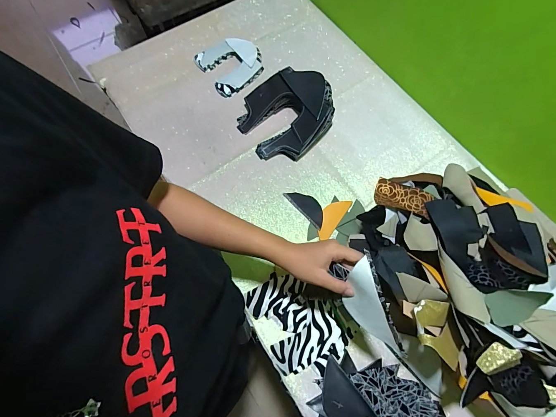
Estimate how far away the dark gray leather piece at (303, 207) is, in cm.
60.7
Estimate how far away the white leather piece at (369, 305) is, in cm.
39.7
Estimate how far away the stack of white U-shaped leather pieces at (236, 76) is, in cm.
72.8
